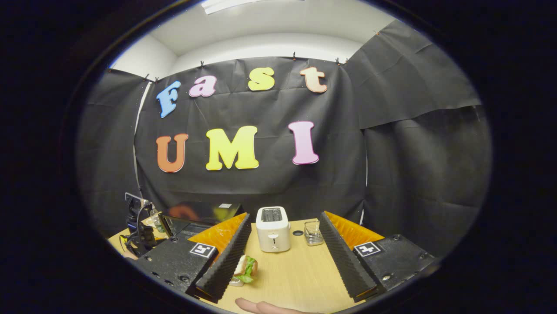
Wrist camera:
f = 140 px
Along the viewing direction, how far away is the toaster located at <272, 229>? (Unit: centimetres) 45.0 centimetres
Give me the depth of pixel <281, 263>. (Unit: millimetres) 385 millimetres
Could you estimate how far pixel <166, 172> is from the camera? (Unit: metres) 0.758 metres
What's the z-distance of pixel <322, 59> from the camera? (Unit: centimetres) 90.6 centimetres
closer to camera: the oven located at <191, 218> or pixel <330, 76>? The oven located at <191, 218>
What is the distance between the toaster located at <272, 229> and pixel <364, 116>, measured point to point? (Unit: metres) 0.924 metres
